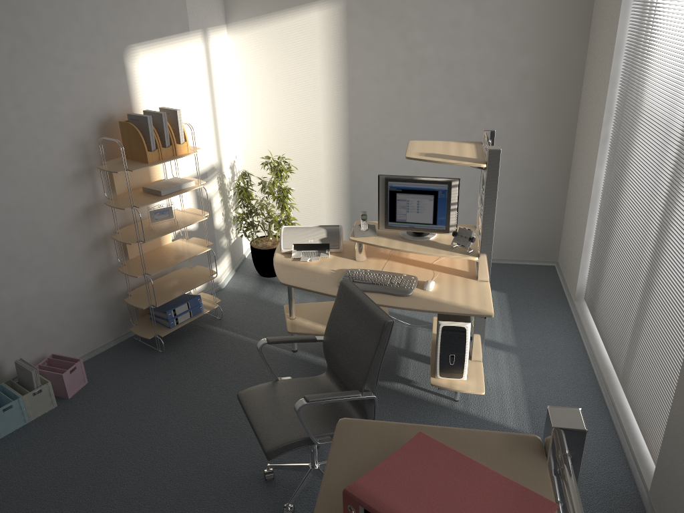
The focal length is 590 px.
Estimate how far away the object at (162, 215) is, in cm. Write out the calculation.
Endpoints: (148, 216), (175, 211)
True size ~ 19.5 cm
Size in pixels = sqrt((175 - 148)**2 + (216 - 211)**2) = 27 px
Depth = focal length * true size / size in pixels = 590 * 19.5 / 27 = 426.1 cm
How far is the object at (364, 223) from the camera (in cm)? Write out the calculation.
Endpoints: (364, 210), (364, 236)
True size ~ 17.5 cm
Size in pixels = 236 - 210 = 26 px
Depth = focal length * true size / size in pixels = 590 * 17.5 / 26 = 397.1 cm
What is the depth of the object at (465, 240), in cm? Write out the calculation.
Endpoints: (461, 227), (455, 247)
True size ~ 13.3 cm
Size in pixels = sqrt((461 - 455)**2 + (247 - 227)**2) = 21 px
Depth = focal length * true size / size in pixels = 590 * 13.3 / 21 = 373.7 cm
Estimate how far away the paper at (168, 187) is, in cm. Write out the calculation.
Endpoints: (143, 191), (194, 180)
True size ~ 37.2 cm
Size in pixels = sqrt((194 - 143)**2 + (191 - 180)**2) = 52 px
Depth = focal length * true size / size in pixels = 590 * 37.2 / 52 = 422.1 cm
